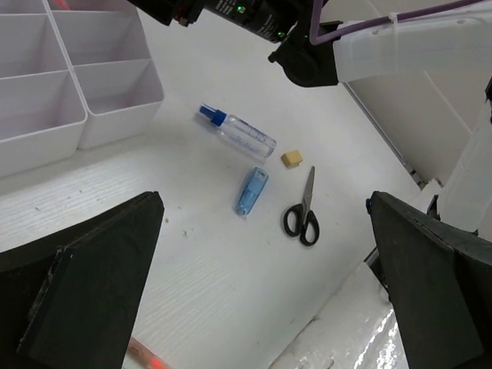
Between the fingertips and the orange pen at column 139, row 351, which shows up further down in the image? the orange pen at column 139, row 351
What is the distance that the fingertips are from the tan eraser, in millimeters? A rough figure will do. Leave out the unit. 432
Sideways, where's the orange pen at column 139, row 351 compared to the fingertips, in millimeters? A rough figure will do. 128 to the left
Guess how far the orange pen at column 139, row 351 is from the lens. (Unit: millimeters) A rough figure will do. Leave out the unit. 329
